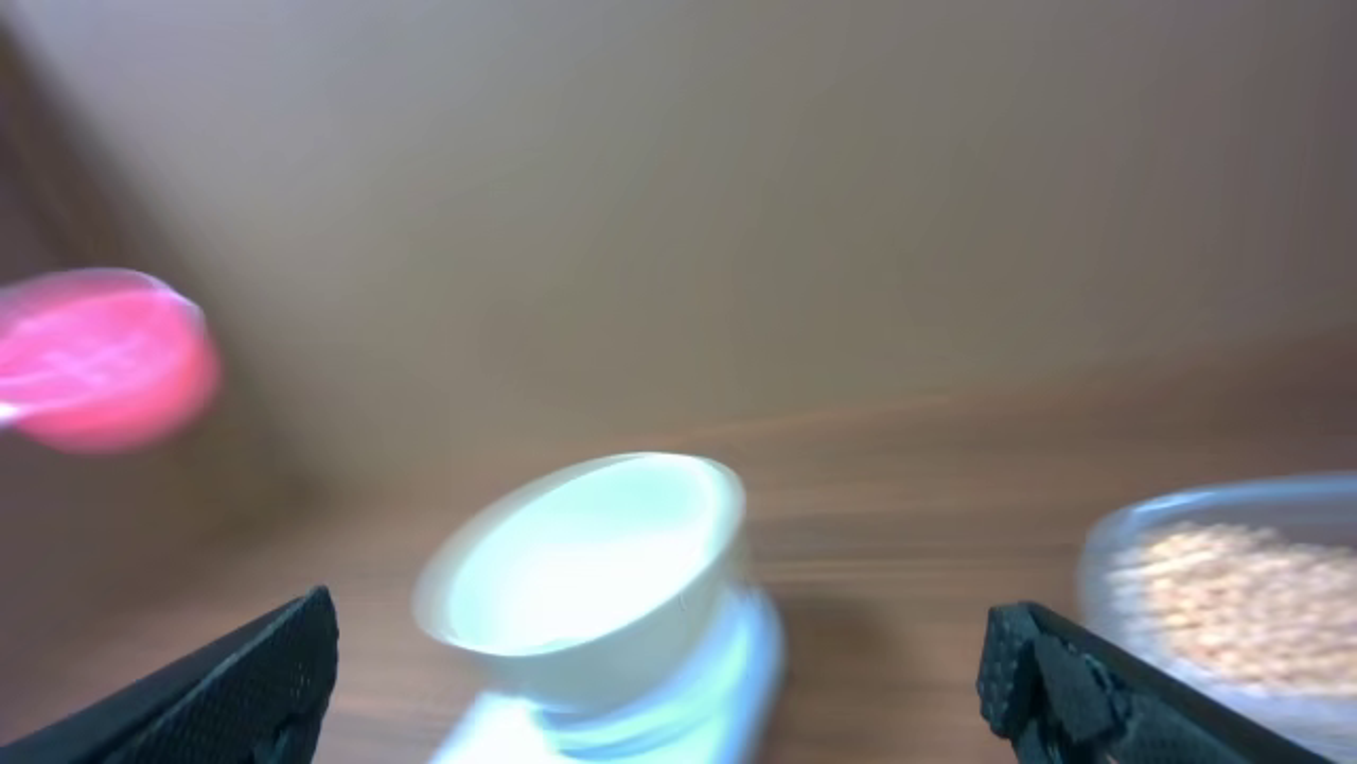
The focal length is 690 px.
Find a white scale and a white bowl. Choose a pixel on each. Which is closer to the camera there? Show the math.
White scale: at (694, 722), depth ≈ 32.6 cm
White bowl: at (582, 576), depth ≈ 44.1 cm
Comparison: 32.6 < 44.1
Closer to the camera: white scale
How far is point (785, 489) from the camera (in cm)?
54.5
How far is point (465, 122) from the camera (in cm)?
66.8
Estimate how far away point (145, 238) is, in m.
0.933
